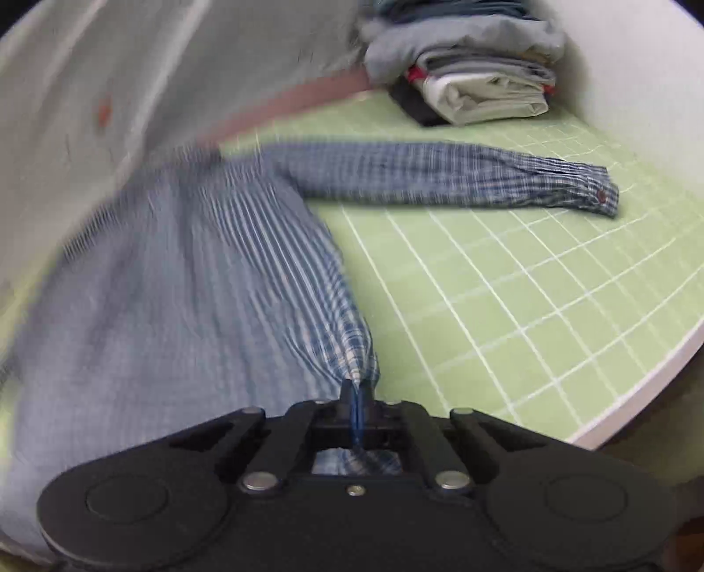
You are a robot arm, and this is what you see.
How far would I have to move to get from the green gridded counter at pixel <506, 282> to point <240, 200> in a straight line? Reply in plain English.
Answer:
Just about 306 millimeters.
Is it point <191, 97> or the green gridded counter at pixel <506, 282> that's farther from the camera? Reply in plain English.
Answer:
That would be point <191, 97>.
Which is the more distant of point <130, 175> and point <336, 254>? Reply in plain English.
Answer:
Point <130, 175>.
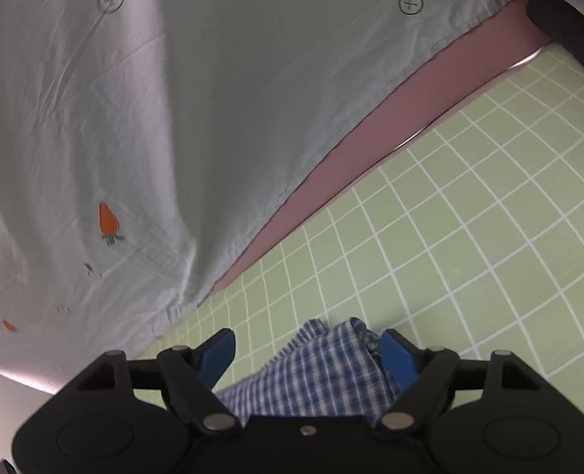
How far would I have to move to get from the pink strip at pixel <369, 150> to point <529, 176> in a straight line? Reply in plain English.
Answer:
Just about 180 millimeters.
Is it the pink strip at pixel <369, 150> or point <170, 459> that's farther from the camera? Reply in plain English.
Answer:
That would be the pink strip at pixel <369, 150>.
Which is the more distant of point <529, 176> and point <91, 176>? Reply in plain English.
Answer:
Point <91, 176>.
